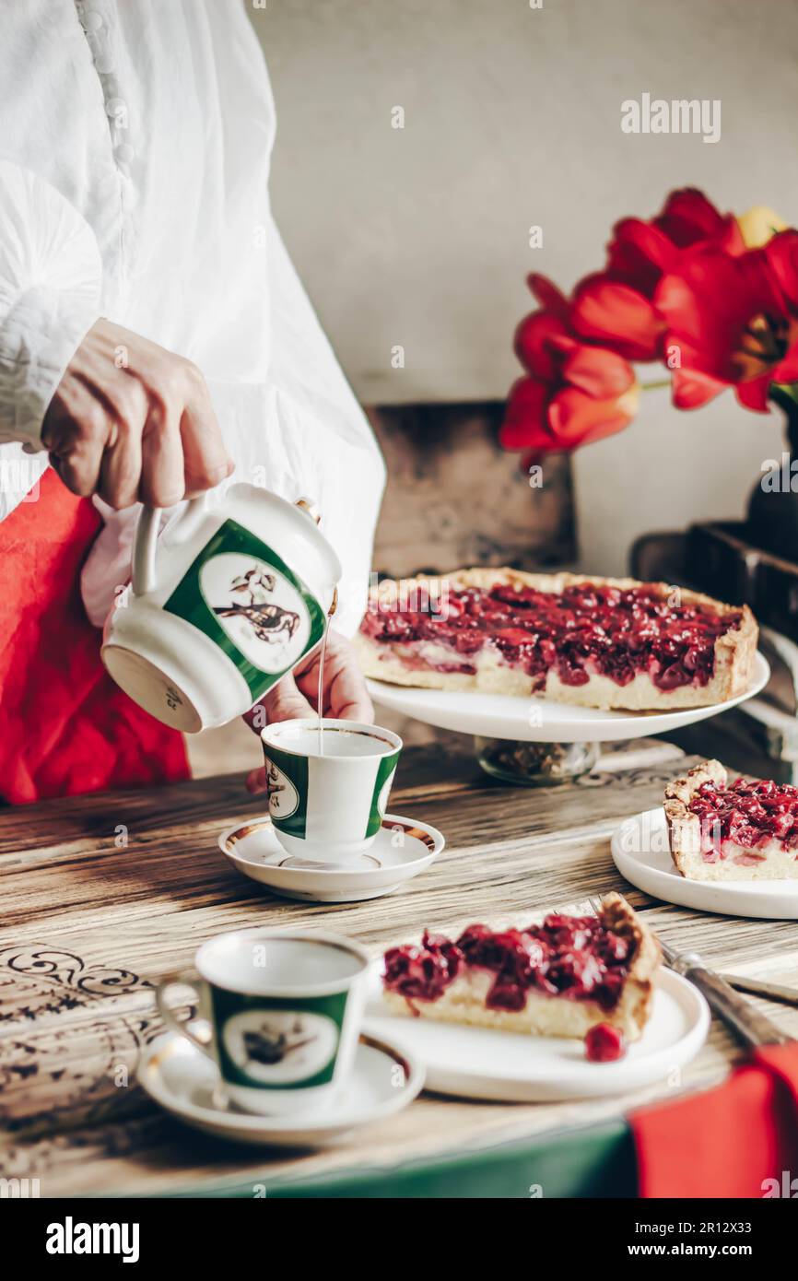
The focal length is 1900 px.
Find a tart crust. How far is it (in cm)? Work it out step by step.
Location: (578, 695)
Edge pixels: (355, 637), (751, 664)
Size in pixels = sqrt((751 - 355)^2 + (664 - 637)^2) = 397 px
Real size ≈ 28.6 cm
Depth = focal length * real size / size in pixels = 1900 * 28.6 / 397 = 136.9 cm
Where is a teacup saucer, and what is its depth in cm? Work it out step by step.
Location: (304, 1130)
Edge pixels: (140, 1084), (414, 1094)
Size in pixels = sqrt((414 - 140)^2 + (1094 - 1084)^2) = 274 px
Real size ≈ 12.3 cm
Depth = focal length * real size / size in pixels = 1900 * 12.3 / 274 = 85.3 cm
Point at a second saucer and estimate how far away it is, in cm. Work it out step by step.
Location: (324, 877)
Edge pixels: (232, 863), (440, 852)
Size in pixels = sqrt((440 - 232)^2 + (863 - 852)^2) = 208 px
Real size ≈ 11.7 cm
Depth = focal length * real size / size in pixels = 1900 * 11.7 / 208 = 106.9 cm
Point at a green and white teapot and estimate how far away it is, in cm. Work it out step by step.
Location: (219, 605)
Edge pixels: (137, 702), (306, 502)
Size in pixels = sqrt((306 - 137)^2 + (702 - 502)^2) = 262 px
Real size ≈ 13.2 cm
Depth = focal length * real size / size in pixels = 1900 * 13.2 / 262 = 95.7 cm
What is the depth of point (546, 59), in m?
1.775
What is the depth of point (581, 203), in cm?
184.3
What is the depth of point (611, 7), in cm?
179.2
